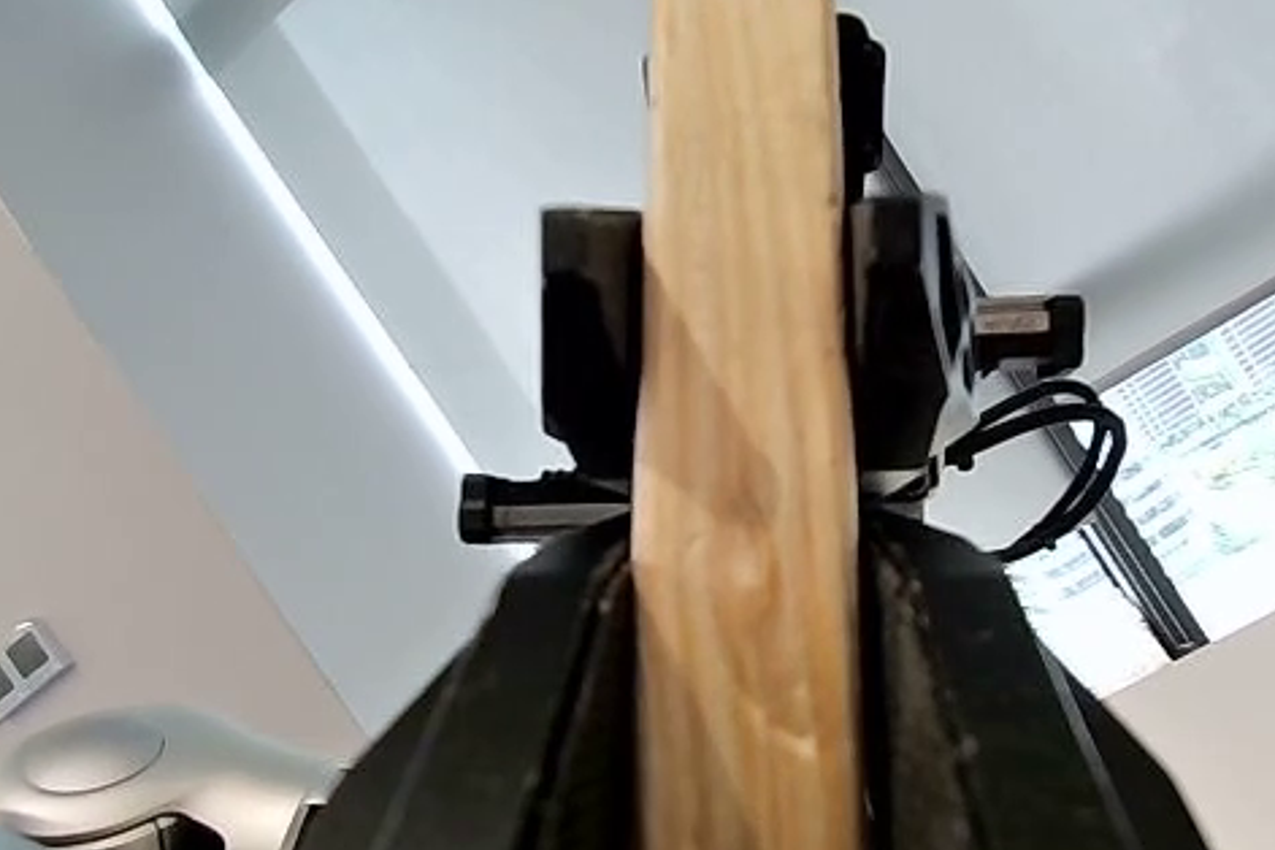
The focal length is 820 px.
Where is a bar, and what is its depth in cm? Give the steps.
Pixel: (743, 458)
Edge pixels: (634, 473), (854, 473)
Apparent span = 854 - 634 = 220 px
Real span ≈ 2.2 cm
Depth = focal length · real span / apparent span = 820 · 2.2 / 220 = 8.2 cm
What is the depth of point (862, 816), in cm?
7.1
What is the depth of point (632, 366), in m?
0.086
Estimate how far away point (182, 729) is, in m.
0.342
